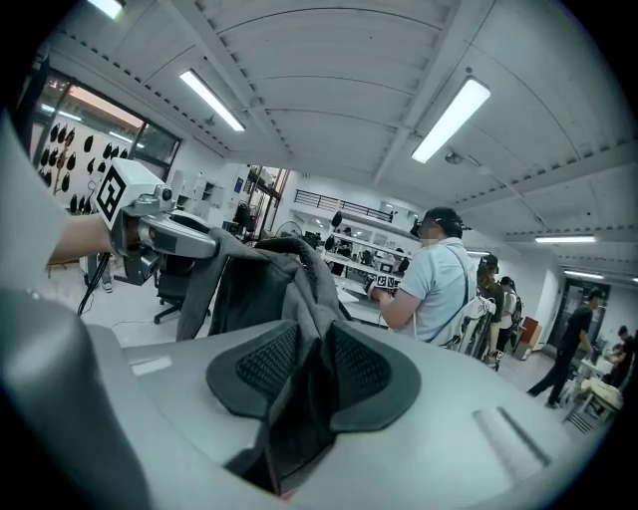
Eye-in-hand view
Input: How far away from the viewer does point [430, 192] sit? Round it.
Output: 2.7 m
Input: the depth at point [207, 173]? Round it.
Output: 3.0 m
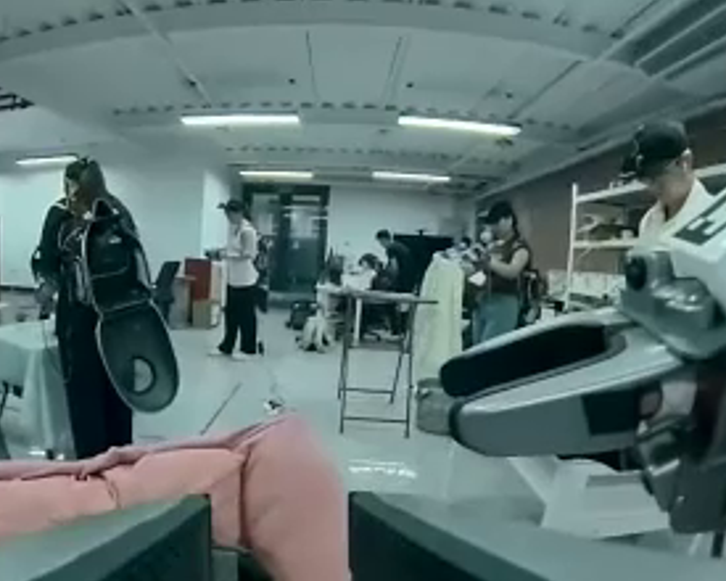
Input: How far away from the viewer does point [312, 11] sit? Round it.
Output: 2.4 m
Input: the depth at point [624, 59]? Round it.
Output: 2.6 m
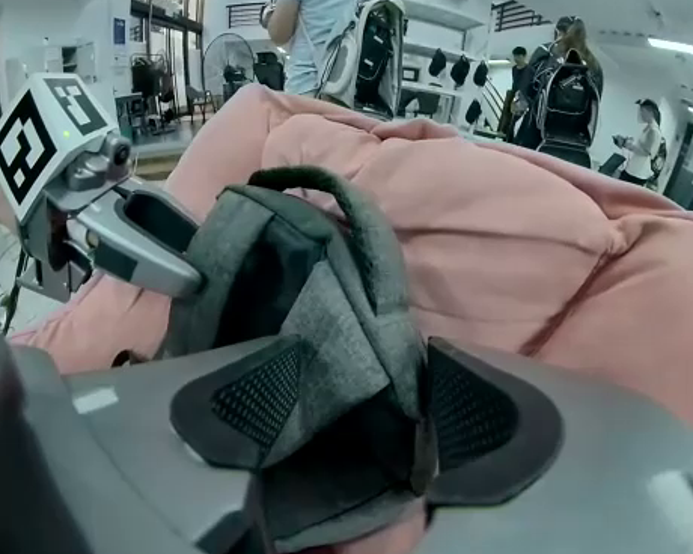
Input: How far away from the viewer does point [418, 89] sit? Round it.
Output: 1.8 m
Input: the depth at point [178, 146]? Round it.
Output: 2.3 m
